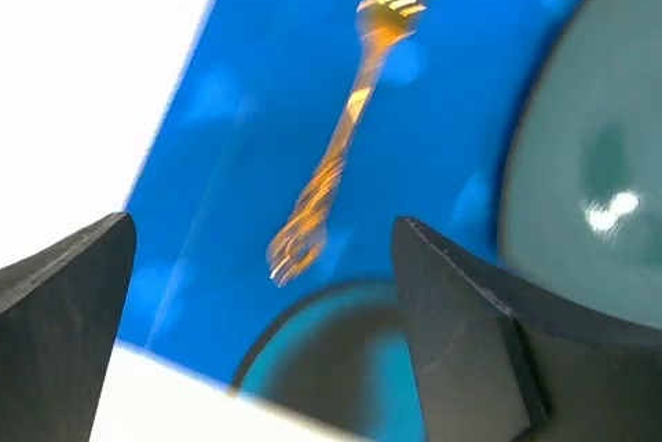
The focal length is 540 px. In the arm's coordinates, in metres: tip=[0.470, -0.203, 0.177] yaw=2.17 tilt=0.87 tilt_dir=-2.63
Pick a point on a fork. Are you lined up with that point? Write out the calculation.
Fork: pixel (346, 120)
Where the gripper would land if lowered straight down: (243, 191)
Offset right in the image ≈ 0.056 m
Offset up in the image ≈ 0.039 m
Image right, in the arm's axes = (cos(yaw), sin(yaw)) = (cos(2.17), sin(2.17)) = (-0.564, 0.826)
Image up, in the arm's axes = (-sin(yaw), cos(yaw)) = (-0.826, -0.564)
Move = offset right × image right + offset up × image up = 0.056 × (-0.564, 0.826) + 0.039 × (-0.826, -0.564) = (-0.064, 0.024) m
New position = tip + move = (0.470, -0.203) + (-0.064, 0.024) = (0.406, -0.179) m
Length of the move = √((-0.064)² + 0.024²) = 0.068 m
Lined up (within 0.02 m)? 0.068 ≥ 0.02, so no
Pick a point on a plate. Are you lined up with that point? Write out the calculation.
Plate: pixel (625, 157)
Where the gripper would land if lowered straight down: (243, 191)
Offset right in the image ≈ 0.211 m
Offset up in the image ≈ 0.020 m
Image right, in the arm's axes = (cos(yaw), sin(yaw)) = (cos(2.17), sin(2.17)) = (-0.564, 0.826)
Image up, in the arm's axes = (-sin(yaw), cos(yaw)) = (-0.826, -0.564)
Move = offset right × image right + offset up × image up = 0.211 × (-0.564, 0.826) + 0.020 × (-0.826, -0.564) = (-0.136, 0.163) m
New position = tip + move = (0.470, -0.203) + (-0.136, 0.163) = (0.334, -0.040) m
Length of the move = √((-0.136)² + 0.163²) = 0.212 m
Lined up (within 0.02 m)? 0.212 ≥ 0.02, so no
